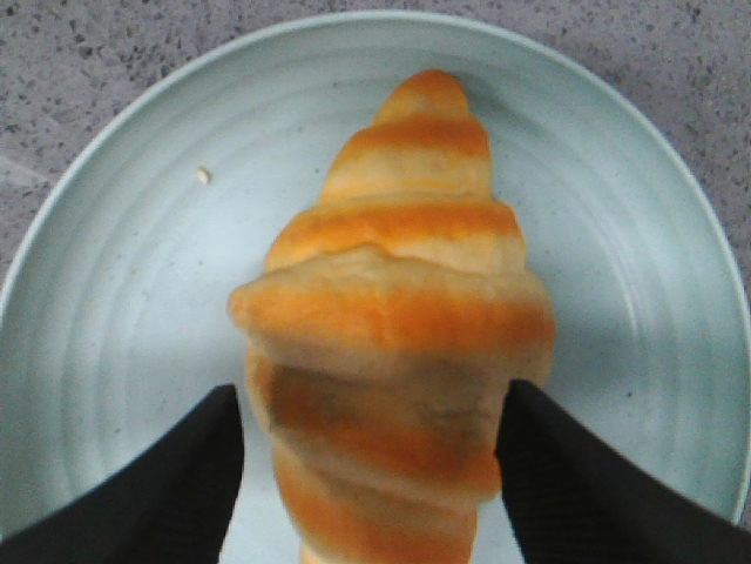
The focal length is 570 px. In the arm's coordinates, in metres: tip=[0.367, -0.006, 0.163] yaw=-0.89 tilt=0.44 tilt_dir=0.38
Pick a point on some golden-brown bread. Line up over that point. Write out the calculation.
Golden-brown bread: pixel (394, 311)
Going straight down, the gripper lands at: (376, 416)
Offset right in the picture ≈ 0.005 m
Offset up in the picture ≈ 0.023 m
Picture right, in the arm's axes = (cos(yaw), sin(yaw)) = (cos(-0.89), sin(-0.89)) = (0.629, -0.777)
Picture up, in the arm's axes = (-sin(yaw), cos(yaw)) = (0.777, 0.629)
Move = offset right × picture right + offset up × picture up = 0.005 × (0.629, -0.777) + 0.023 × (0.777, 0.629) = (0.021, 0.011) m
Goal = tip + move = (0.367, -0.006) + (0.021, 0.011) = (0.388, 0.005) m
Distance to move = √(0.021² + 0.011²) = 0.024 m
Already lined up (within 0.02 m)? 0.024 ≥ 0.02, so no
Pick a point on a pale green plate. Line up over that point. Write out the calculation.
Pale green plate: pixel (119, 335)
Going straight down, the gripper lands at: (376, 416)
Offset right in the picture ≈ -0.065 m
Offset up in the picture ≈ 0.019 m
Picture right, in the arm's axes = (cos(yaw), sin(yaw)) = (cos(-0.89), sin(-0.89)) = (0.629, -0.777)
Picture up, in the arm's axes = (-sin(yaw), cos(yaw)) = (0.777, 0.629)
Move = offset right × picture right + offset up × picture up = -0.065 × (0.629, -0.777) + 0.019 × (0.777, 0.629) = (-0.026, 0.062) m
Goal = tip + move = (0.367, -0.006) + (-0.026, 0.062) = (0.341, 0.056) m
Distance to move = √((-0.026)² + 0.062²) = 0.067 m
Already lined up (within 0.02 m)? 0.067 ≥ 0.02, so no
